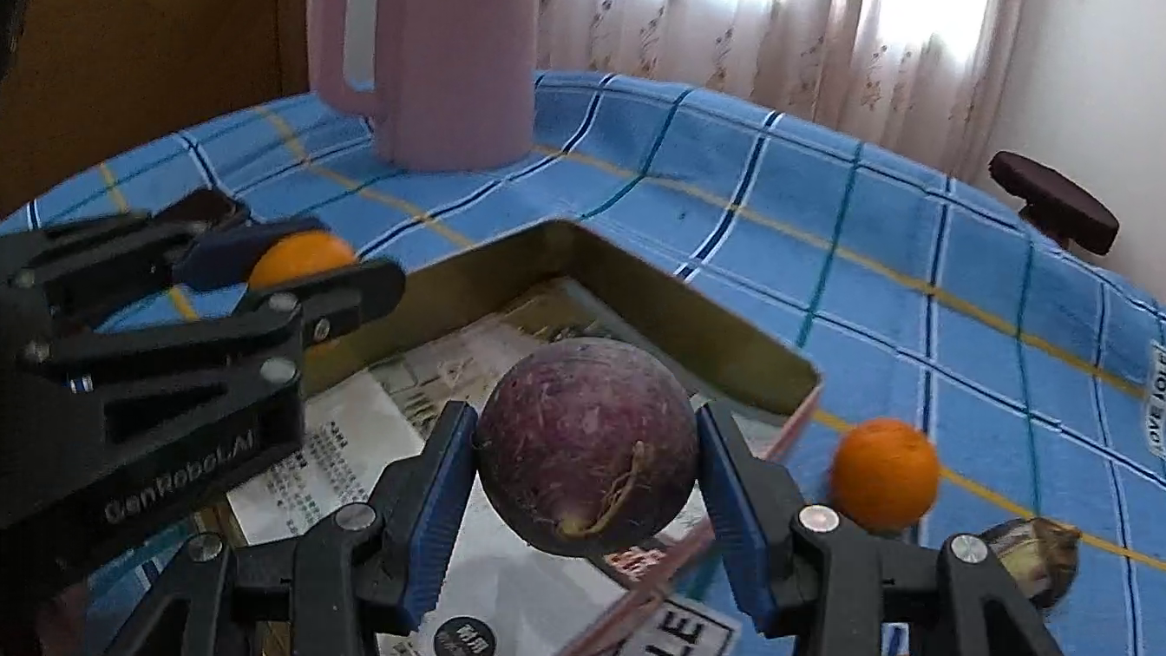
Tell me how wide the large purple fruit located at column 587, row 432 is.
roughly 4.5 cm
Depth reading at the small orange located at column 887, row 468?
Its depth is about 16.4 cm.
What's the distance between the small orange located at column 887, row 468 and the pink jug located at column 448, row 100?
Straight line: 36.5 cm.
